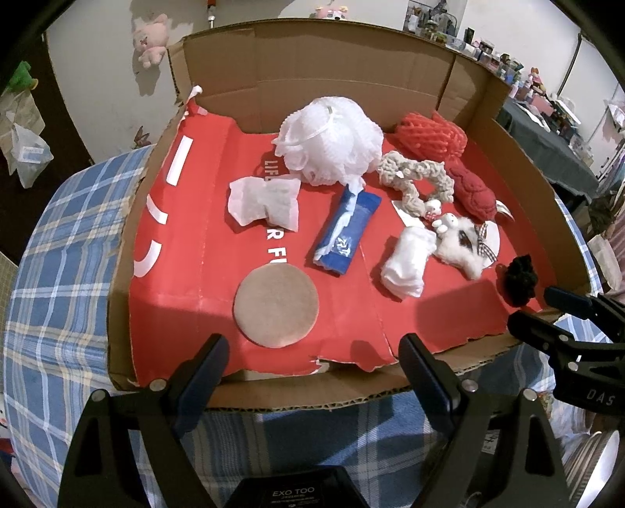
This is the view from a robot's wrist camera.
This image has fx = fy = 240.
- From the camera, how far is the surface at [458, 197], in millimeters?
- Approx. 204 mm.
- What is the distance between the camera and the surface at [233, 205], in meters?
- Approx. 0.161 m.
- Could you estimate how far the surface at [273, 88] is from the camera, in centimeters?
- Approx. 18.8 cm.
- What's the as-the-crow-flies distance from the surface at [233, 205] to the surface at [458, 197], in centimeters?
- Approx. 21.3 cm.
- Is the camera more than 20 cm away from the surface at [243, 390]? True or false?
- False.
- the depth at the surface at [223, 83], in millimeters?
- Approx. 169 mm.
